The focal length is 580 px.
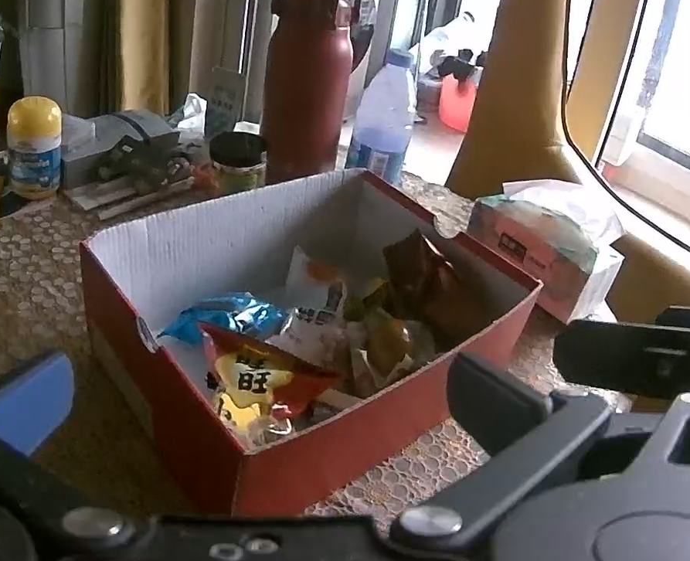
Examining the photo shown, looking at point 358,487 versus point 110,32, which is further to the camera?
point 110,32

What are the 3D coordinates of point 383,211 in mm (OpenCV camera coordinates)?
(36, -62, 524)

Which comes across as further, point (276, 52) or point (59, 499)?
point (276, 52)

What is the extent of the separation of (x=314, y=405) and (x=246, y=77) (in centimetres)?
148.6

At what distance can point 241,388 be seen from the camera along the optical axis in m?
0.340

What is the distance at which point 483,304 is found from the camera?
0.461 m

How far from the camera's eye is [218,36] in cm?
158.4

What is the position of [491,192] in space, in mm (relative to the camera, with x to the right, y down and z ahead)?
(263, -150, 995)

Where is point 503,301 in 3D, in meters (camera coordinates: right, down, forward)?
(0.127, 0.018, 0.450)

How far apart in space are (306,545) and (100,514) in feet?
0.081

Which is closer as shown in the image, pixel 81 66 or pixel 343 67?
pixel 343 67

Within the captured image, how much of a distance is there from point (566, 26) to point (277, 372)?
0.801 m

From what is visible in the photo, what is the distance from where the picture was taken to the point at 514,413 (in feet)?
0.354

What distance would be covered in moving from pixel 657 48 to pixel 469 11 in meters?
1.000

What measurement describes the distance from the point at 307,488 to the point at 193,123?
55.0 cm

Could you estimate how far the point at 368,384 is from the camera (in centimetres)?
42.0

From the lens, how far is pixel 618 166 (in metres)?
2.347

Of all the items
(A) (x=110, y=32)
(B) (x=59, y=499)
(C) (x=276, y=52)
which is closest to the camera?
(B) (x=59, y=499)

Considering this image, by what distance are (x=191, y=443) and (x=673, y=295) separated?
2.720 ft

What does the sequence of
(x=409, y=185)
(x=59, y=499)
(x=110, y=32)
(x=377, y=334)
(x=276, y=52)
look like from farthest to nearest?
(x=110, y=32) → (x=409, y=185) → (x=276, y=52) → (x=377, y=334) → (x=59, y=499)

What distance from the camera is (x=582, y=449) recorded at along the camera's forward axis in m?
0.085

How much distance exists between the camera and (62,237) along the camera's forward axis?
532mm

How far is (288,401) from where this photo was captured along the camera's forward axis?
350 mm
